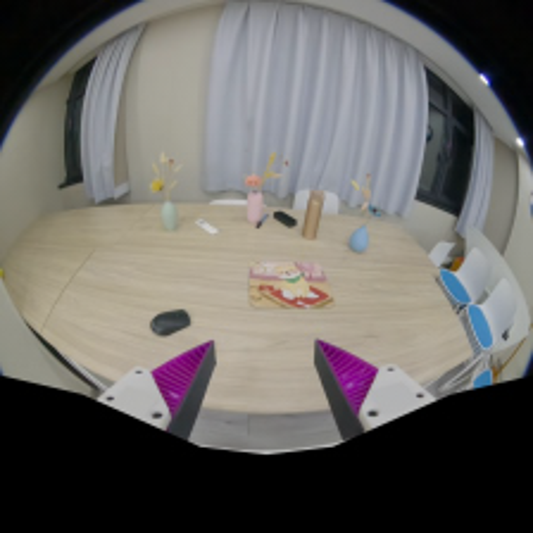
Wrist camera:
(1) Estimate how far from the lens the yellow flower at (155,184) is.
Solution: Around 70.9 cm.
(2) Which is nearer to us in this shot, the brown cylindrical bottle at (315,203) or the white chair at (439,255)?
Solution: It looks like the brown cylindrical bottle is nearer.
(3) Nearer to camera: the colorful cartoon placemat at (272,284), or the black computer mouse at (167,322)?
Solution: The black computer mouse, it seems.
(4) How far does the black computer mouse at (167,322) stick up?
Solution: I'd say 3.4 cm.
